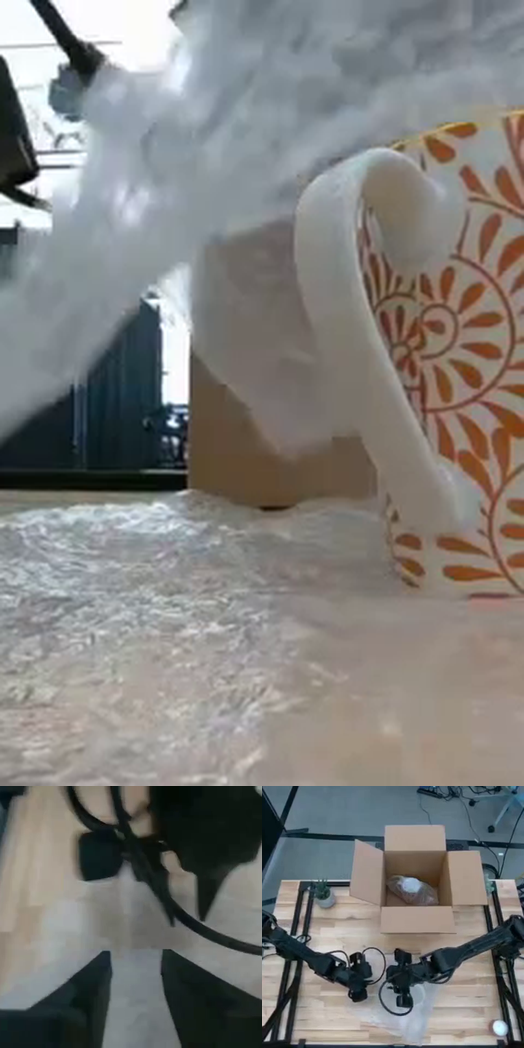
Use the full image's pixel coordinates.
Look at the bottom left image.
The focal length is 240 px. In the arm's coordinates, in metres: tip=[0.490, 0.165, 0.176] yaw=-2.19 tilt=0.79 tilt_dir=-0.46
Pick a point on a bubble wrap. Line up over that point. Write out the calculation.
Bubble wrap: pixel (135, 997)
Going straight down, the gripper lands at: (147, 996)
Error right in the image ≈ -0.014 m
Error up in the image ≈ -0.001 m
Image right, in the arm's axes = (cos(yaw), sin(yaw)) = (cos(-2.19), sin(-2.19)) = (-0.580, -0.814)
Image up, in the arm's axes = (-sin(yaw), cos(yaw)) = (0.814, -0.580)
Move = error right × image right + error up × image up = -0.014 × (-0.580, -0.814) + (-0.001) × (0.814, -0.580) = (0.007, 0.012) m
Target = tip + move = (0.490, 0.165) + (0.007, 0.012) = (0.497, 0.177) m
Length of the move = √(0.007² + 0.012²) = 0.014 m
Lined up before the move (within 0.02 m)? 0.014 < 0.02, so yes
